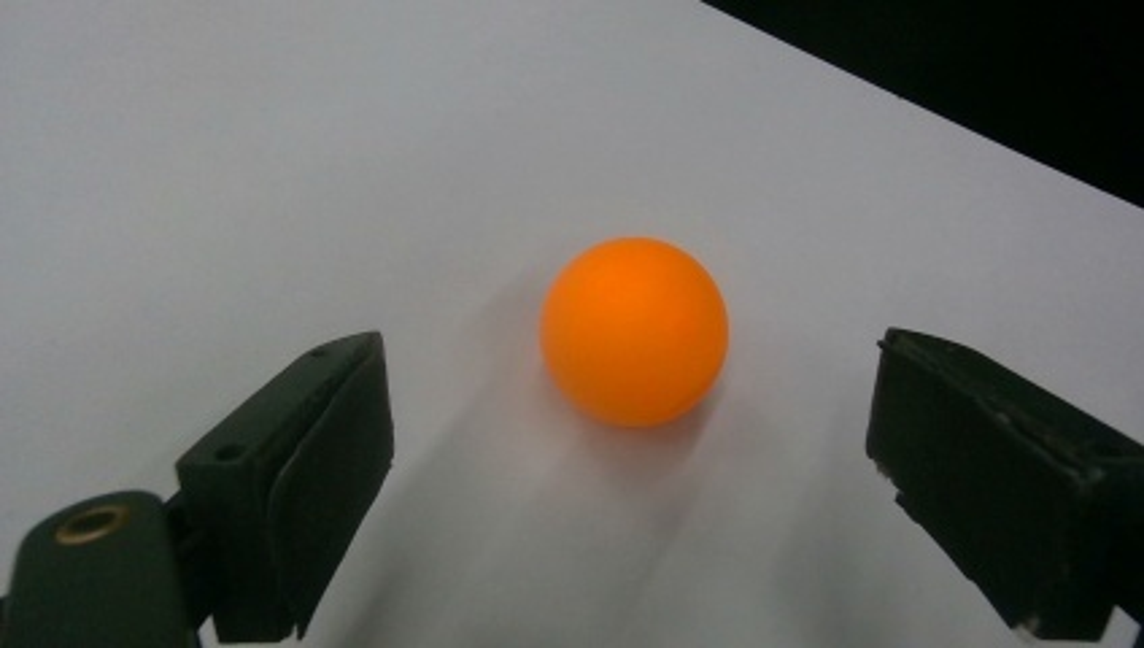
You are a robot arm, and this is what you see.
- true width of the ball: 0.037 metres
- camera-to-ball distance: 0.110 metres
